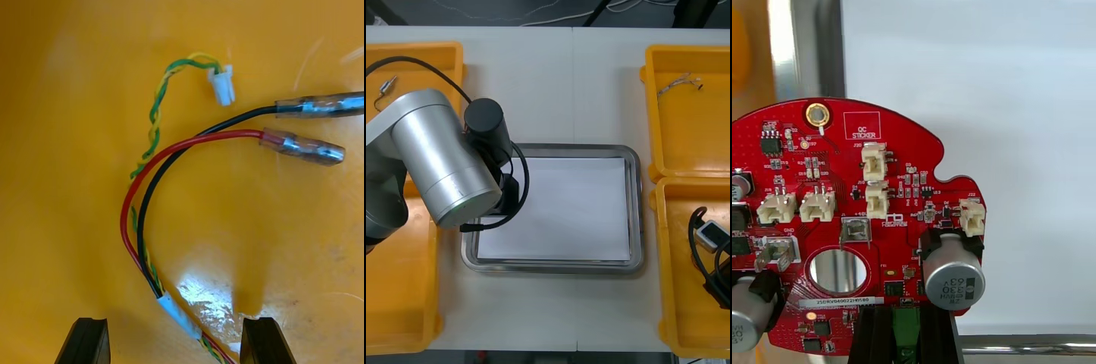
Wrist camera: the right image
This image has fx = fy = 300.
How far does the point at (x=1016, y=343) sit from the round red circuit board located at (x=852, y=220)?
17.8 cm
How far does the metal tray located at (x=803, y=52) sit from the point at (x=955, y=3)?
7.5 cm
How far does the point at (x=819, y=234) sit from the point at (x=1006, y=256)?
13.3 cm
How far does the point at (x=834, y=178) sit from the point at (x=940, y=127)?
8.5 cm
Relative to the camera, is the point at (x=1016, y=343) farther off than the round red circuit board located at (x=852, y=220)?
Yes.
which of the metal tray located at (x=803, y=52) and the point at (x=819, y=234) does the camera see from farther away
It would be the metal tray located at (x=803, y=52).
